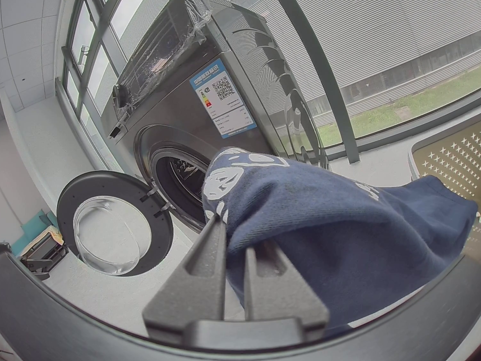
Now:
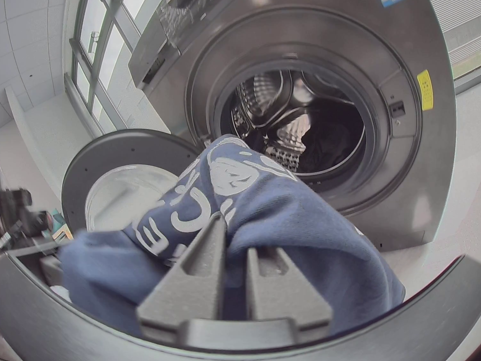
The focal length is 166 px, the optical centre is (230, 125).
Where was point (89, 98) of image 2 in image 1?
[77, 105]
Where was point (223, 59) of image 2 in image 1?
[150, 141]
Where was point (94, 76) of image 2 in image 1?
[83, 85]
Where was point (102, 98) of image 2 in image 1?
[90, 107]
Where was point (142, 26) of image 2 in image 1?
[126, 48]
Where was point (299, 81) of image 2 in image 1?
hidden
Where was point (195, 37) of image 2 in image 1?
[133, 125]
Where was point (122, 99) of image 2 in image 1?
hidden
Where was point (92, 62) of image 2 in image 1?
[81, 72]
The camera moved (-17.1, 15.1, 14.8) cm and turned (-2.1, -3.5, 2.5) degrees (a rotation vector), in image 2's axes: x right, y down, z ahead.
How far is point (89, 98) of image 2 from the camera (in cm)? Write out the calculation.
In image 1: (77, 105)
Lens distortion: too large to triangulate
Depth by eye: about 270.8 cm
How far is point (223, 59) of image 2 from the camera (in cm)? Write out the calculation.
In image 1: (150, 141)
Lens distortion: too large to triangulate
Depth by eye: about 27.5 cm
